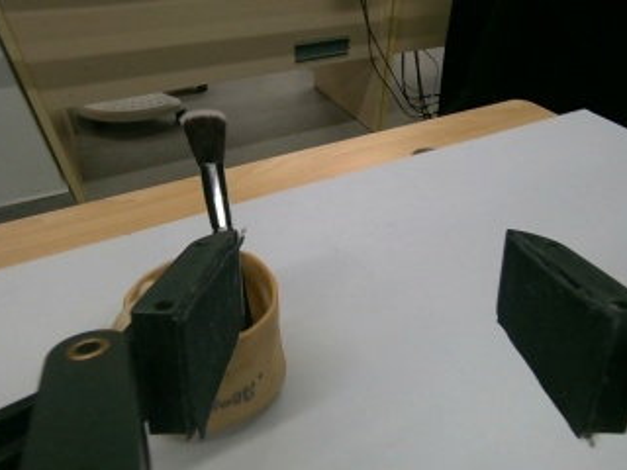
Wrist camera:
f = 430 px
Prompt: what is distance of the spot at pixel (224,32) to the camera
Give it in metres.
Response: Looks like 1.326 m.

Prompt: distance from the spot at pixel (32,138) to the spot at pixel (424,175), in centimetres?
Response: Roughly 121.2 cm.

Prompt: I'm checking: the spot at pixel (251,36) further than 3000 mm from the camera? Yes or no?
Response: no

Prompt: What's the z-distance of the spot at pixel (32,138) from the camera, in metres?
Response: It's about 1.214 m away.

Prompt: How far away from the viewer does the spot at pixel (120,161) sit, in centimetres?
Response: 160.8 cm or so.

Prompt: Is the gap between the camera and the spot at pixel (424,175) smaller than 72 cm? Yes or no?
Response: yes

